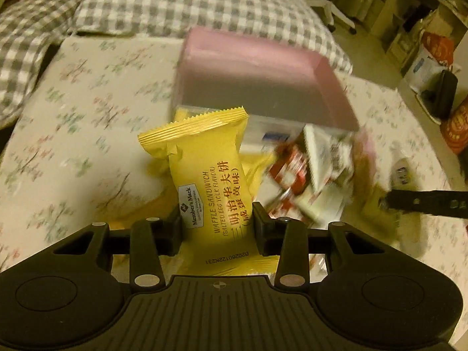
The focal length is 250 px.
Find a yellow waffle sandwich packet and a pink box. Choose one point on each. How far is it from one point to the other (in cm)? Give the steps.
Yellow waffle sandwich packet: at (208, 181), depth ≈ 12.9 cm
Pink box: at (253, 85), depth ≈ 38.0 cm
Gap across the image ≈ 13.1 cm
Depth gap = 38.0 − 12.9 = 25.1 cm
Total distance = √(gap across the image² + depth gap²) = √(13.1² + 25.1²) = 28.3 cm
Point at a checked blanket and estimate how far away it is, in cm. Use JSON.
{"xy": [186, 2], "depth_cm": 39.8}
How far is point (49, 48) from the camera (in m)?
0.30
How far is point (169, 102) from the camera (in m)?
0.33
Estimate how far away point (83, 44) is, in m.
0.36
